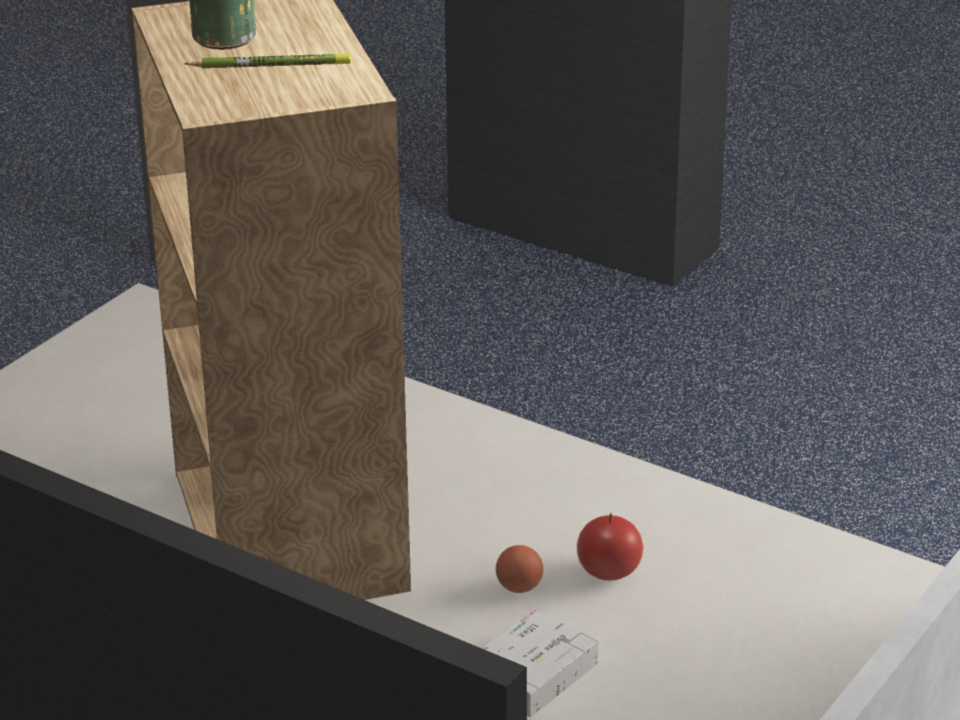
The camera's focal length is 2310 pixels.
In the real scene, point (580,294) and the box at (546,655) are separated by 7.0 ft, point to point.
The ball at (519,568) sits 6.7 ft from the camera.
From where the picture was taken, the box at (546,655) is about 6.4 ft away.
